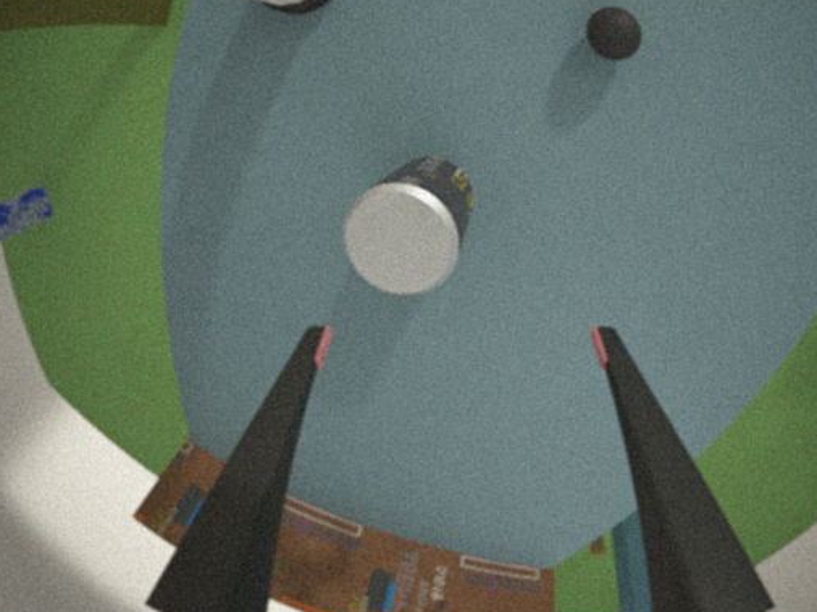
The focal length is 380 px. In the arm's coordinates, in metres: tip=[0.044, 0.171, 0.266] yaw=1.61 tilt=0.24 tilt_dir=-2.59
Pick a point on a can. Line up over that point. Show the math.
Can: pixel (409, 226)
Where the gripper would land: (491, 184)
Offset right in the picture ≈ -0.043 m
Offset up in the picture ≈ -0.001 m
Picture right, in the arm's axes = (cos(yaw), sin(yaw)) = (cos(1.61), sin(1.61)) = (-0.039, 0.999)
Picture up, in the arm's axes = (-sin(yaw), cos(yaw)) = (-0.999, -0.039)
Move = offset right * picture right + offset up * picture up = -0.043 * (-0.039, 0.999) + (-0.001) * (-0.999, -0.039) = (0.003, -0.043) m
Goal = tip + move = (0.044, 0.171) + (0.003, -0.043) = (0.047, 0.128) m
Length of the move = sqrt(0.003^2 + (-0.043)^2) = 0.043 m
Lined up before the move (within 0.02 m)? 0.043 >= 0.02, so no
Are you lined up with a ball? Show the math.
Ball: pixel (614, 33)
Where the gripper would land: (491, 184)
Offset right in the picture ≈ 0.086 m
Offset up in the picture ≈ 0.126 m
Picture right, in the arm's axes = (cos(yaw), sin(yaw)) = (cos(1.61), sin(1.61)) = (-0.039, 0.999)
Picture up, in the arm's axes = (-sin(yaw), cos(yaw)) = (-0.999, -0.039)
Move = offset right * picture right + offset up * picture up = 0.086 * (-0.039, 0.999) + 0.126 * (-0.999, -0.039) = (-0.129, 0.081) m
Goal = tip + move = (0.044, 0.171) + (-0.129, 0.081) = (-0.085, 0.252) m
Length of the move = sqrt((-0.129)^2 + 0.081^2) = 0.152 m
Lined up (within 0.02 m)? 0.152 >= 0.02, so no
